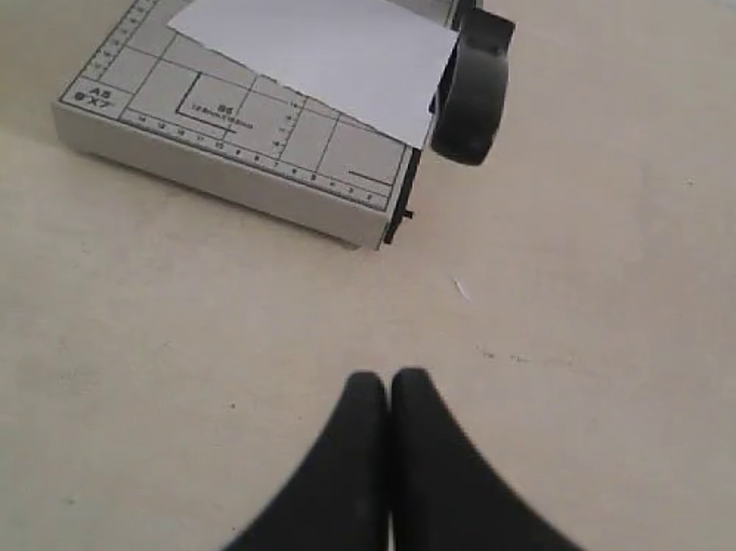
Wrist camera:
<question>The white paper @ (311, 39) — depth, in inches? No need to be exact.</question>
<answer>About 17 inches.</answer>
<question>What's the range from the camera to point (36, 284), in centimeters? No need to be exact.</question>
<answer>About 35 centimeters.</answer>
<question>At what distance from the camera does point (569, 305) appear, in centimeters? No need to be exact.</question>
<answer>About 41 centimeters.</answer>
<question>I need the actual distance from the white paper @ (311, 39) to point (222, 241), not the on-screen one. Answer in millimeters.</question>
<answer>About 136 millimeters.</answer>
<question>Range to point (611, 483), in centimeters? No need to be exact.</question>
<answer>About 36 centimeters.</answer>
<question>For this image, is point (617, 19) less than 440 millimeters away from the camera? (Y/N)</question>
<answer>N.</answer>
